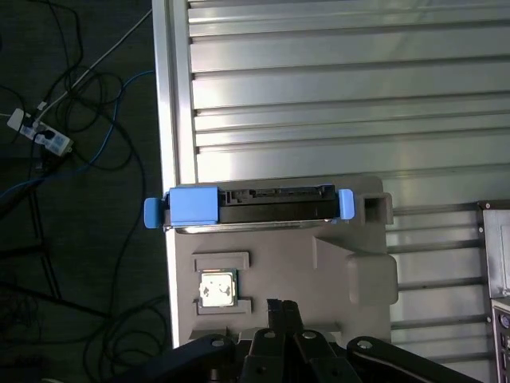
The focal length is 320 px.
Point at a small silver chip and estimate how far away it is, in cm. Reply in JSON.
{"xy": [218, 293], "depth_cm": 30.6}
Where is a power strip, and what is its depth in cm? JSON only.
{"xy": [59, 145], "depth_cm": 109.8}
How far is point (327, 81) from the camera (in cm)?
33.3
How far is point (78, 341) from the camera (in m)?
1.11
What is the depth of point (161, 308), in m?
1.12
